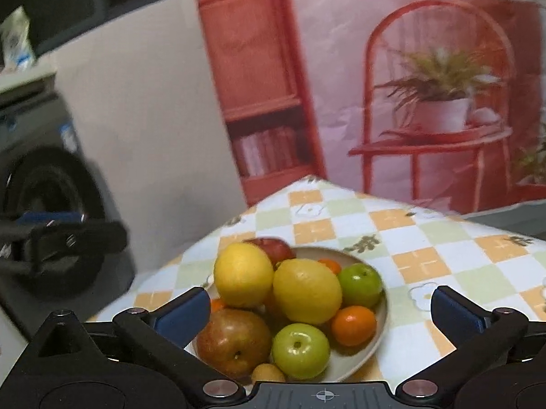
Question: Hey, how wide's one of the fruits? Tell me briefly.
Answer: Somewhere near 59 mm.

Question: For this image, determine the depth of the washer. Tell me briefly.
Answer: About 813 mm.

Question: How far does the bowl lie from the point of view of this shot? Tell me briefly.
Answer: Close to 276 mm.

